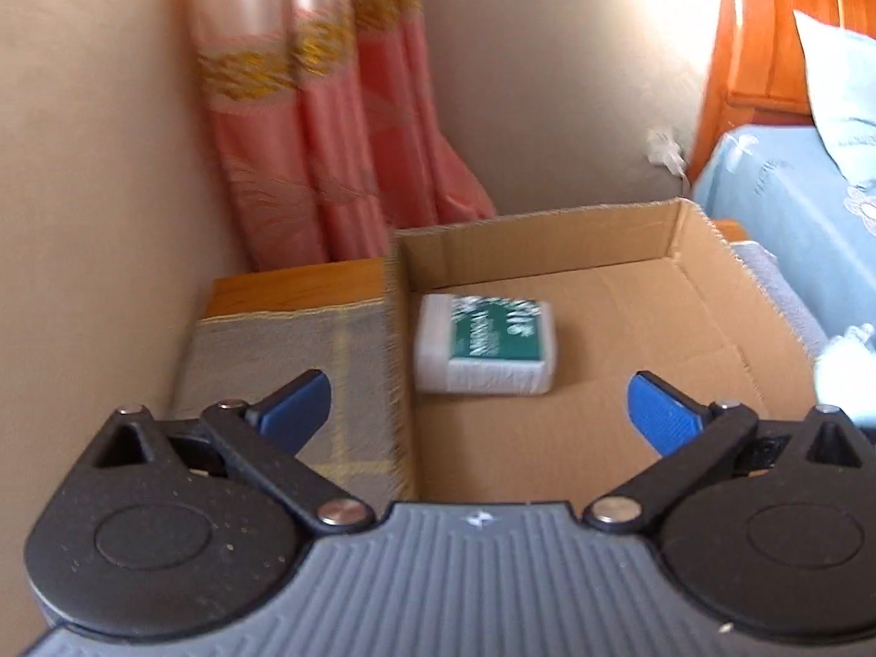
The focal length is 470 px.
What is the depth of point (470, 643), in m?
0.037
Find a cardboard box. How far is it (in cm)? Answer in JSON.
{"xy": [642, 286], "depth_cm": 37.4}
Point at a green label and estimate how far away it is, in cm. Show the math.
Position in the image: (489, 328)
Edge pixels: (453, 326), (538, 330)
Span in pixels = √((538 - 453)² + (330 - 326)²) = 85 px
Real span ≈ 5.2 cm
Depth = focal length · real span / span in pixels = 470 · 5.2 / 85 = 28.8 cm
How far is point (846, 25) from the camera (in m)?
0.777
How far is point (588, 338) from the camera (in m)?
0.333
